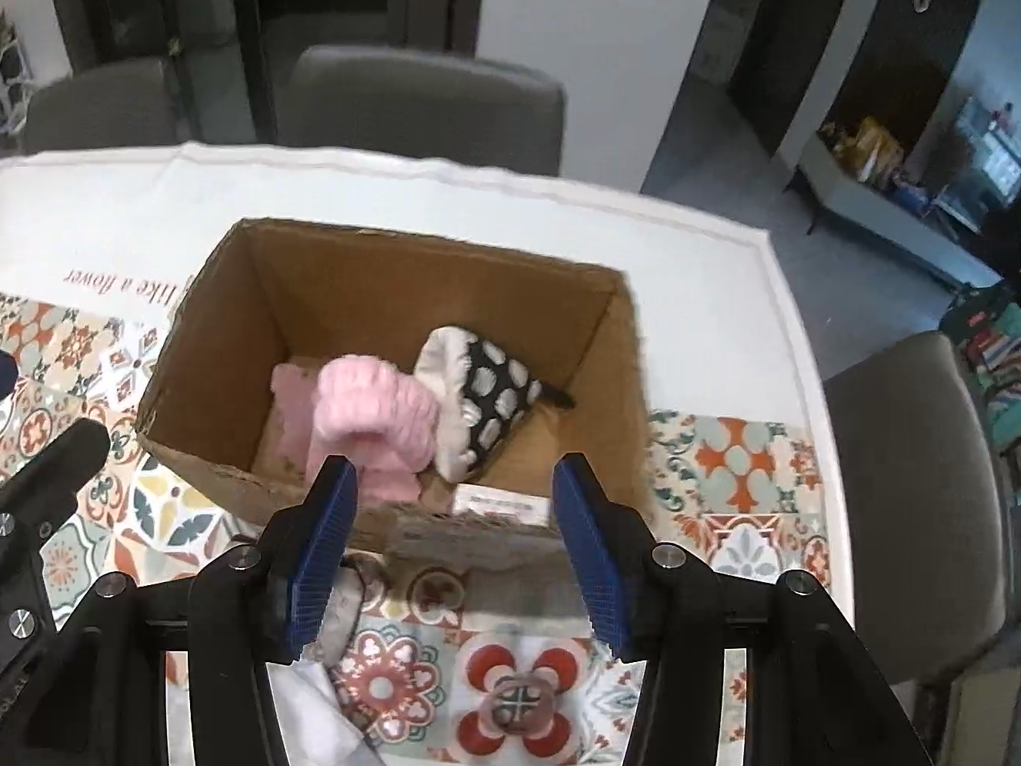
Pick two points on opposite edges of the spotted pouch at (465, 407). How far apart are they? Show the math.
True size ≈ 7.8 cm
Edge pixels: (415, 366), (505, 440)
Apparent size = sqrt((505 - 415)^2 + (440 - 366)^2) = 117 px
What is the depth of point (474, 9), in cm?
102.7
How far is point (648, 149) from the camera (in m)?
1.290
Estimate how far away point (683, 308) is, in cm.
44.1
